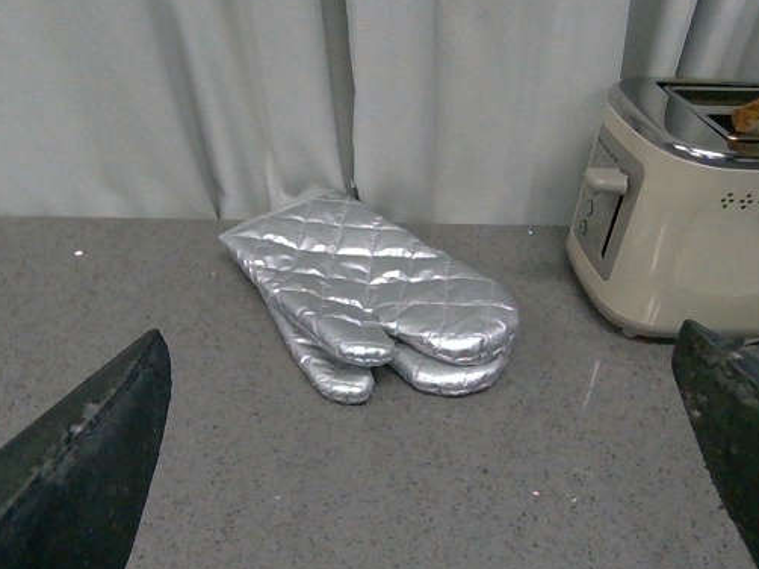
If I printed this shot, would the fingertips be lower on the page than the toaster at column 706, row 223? yes
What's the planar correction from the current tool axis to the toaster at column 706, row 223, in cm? right 24.8, down 14.9
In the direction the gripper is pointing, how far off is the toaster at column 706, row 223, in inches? 12.1
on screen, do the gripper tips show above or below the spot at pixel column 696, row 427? above
